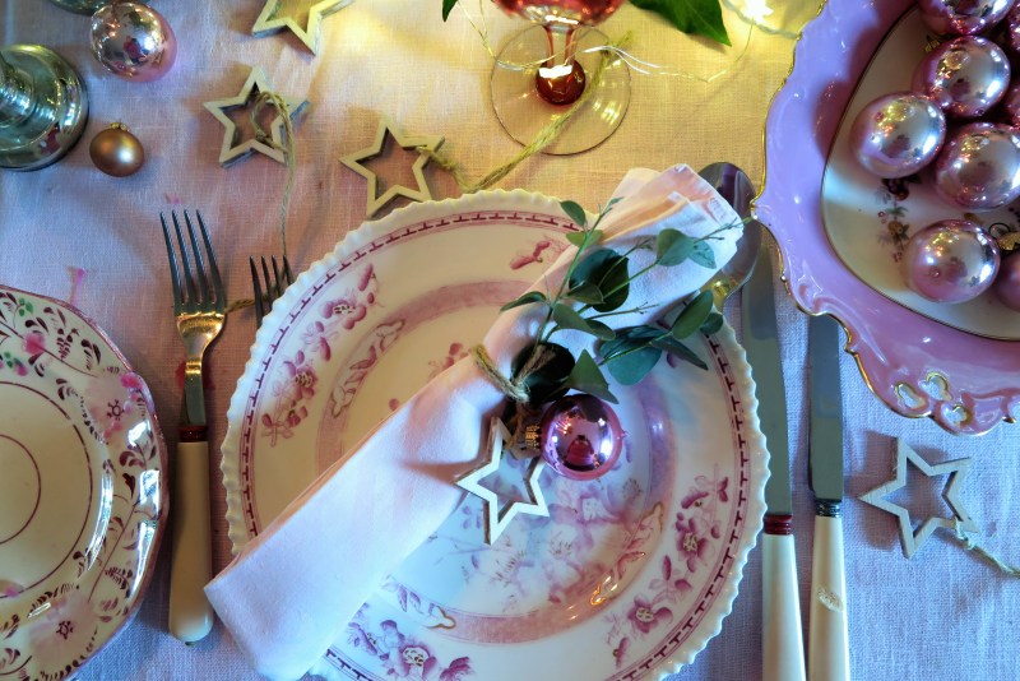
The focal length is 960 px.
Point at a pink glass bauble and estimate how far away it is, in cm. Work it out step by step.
Pixel: (898, 134)
Edge pixels: (853, 153), (944, 115)
Apparent size = √((944 − 853)² + (153 − 115)²) = 99 px
True size ≈ 4.2 cm
Distance from the camera = focal length × true size ÷ apparent size = 960 × 4.2 ÷ 99 = 40.7 cm
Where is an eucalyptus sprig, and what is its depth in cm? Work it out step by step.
Pixel: (608, 301)
Edge pixels: (524, 383), (738, 225)
Apparent size = √((738 − 524)² + (383 − 225)²) = 266 px
True size ≈ 11.0 cm
Distance from the camera = focal length × true size ÷ apparent size = 960 × 11.0 ÷ 266 = 39.7 cm
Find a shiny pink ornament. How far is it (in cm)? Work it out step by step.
Pixel: (950, 262)
Edge pixels: (903, 268), (997, 254)
Apparent size = √((997 − 903)² + (268 − 254)²) = 95 px
True size ≈ 4.0 cm
Distance from the camera = focal length × true size ÷ apparent size = 960 × 4.0 ÷ 95 = 40.4 cm
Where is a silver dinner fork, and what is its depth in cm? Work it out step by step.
Pixel: (194, 432)
Edge pixels: (190, 639), (198, 214)
Apparent size = √((198 − 190)² + (639 − 214)²) = 425 px
True size ≈ 20.1 cm
Distance from the camera = focal length × true size ÷ apparent size = 960 × 20.1 ÷ 425 = 45.4 cm
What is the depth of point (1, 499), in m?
0.458
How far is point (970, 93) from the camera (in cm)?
41.6
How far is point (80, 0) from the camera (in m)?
0.485
